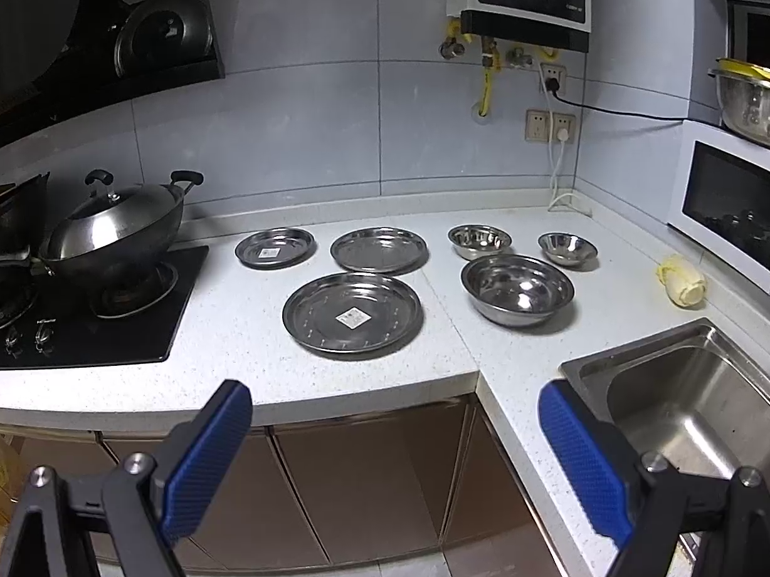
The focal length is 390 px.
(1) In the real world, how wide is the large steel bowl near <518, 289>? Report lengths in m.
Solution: around 0.18 meters
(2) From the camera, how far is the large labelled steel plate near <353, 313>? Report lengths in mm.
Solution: around 610 millimeters
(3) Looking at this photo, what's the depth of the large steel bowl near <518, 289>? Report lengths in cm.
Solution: around 64 centimeters
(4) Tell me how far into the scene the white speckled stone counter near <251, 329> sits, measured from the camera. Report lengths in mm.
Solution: around 569 millimeters
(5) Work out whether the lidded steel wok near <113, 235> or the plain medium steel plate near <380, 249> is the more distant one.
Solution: the plain medium steel plate
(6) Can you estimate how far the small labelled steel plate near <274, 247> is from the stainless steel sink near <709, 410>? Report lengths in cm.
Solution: around 93 centimeters
